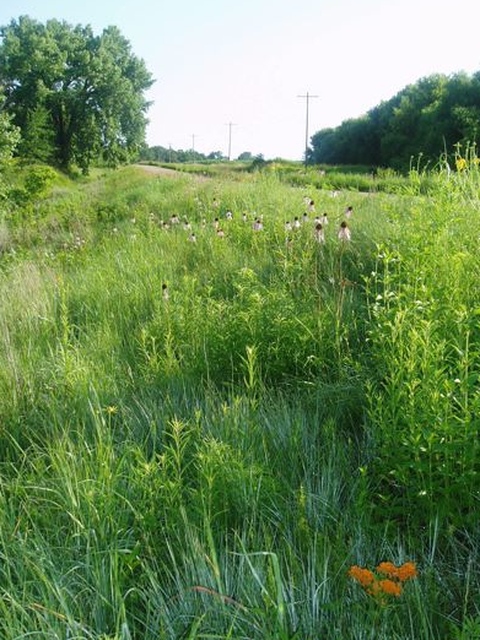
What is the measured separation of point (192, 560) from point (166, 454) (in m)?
0.55

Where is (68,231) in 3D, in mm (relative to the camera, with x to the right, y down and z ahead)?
(-3542, -1828, 11546)

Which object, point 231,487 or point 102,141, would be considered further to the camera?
point 102,141

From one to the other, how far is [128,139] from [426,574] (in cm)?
4622

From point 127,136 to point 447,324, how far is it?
45.0m

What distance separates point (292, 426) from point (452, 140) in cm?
3265

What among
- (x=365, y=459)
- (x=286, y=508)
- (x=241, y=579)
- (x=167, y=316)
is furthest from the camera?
(x=167, y=316)

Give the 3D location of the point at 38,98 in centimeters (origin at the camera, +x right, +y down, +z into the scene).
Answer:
(-1380, -1516, 3874)

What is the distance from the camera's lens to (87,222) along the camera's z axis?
11778 mm

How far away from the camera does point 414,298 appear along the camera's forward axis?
9.80ft

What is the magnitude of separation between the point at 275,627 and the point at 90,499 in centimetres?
79

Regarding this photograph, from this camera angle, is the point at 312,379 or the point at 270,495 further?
the point at 312,379

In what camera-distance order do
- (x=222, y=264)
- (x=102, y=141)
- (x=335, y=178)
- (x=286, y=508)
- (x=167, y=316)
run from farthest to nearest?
(x=102, y=141) → (x=335, y=178) → (x=222, y=264) → (x=167, y=316) → (x=286, y=508)

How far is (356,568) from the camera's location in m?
1.25

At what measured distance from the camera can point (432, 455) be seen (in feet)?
6.51

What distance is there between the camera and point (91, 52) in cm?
4291

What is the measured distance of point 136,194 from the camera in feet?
48.7

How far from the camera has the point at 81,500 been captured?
6.16 feet

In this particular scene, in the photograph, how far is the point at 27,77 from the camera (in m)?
40.0

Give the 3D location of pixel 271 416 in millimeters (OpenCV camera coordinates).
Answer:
(146, 441, 2524)

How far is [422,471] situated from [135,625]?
108cm

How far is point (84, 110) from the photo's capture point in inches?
1628

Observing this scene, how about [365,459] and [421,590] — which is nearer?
[421,590]
